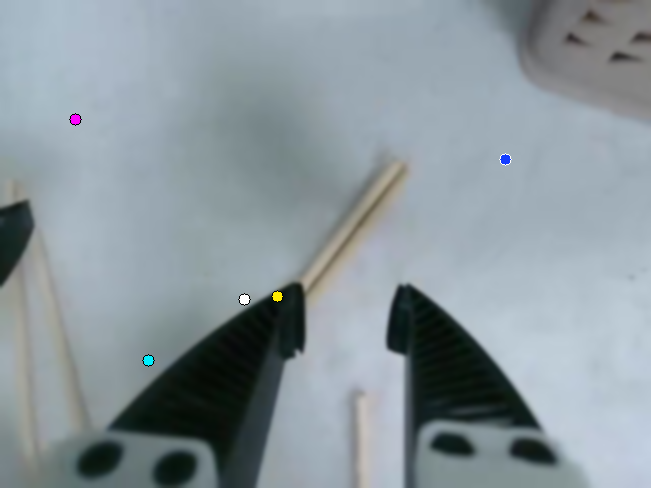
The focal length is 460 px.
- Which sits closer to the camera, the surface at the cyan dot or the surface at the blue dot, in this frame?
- The surface at the blue dot.
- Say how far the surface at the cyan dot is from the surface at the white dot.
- 2 inches.
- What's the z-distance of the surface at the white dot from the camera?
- 8 inches.
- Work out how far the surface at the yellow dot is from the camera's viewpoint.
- 5 inches.
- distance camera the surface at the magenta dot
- 9 inches.
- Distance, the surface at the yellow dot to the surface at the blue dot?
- 4 inches.
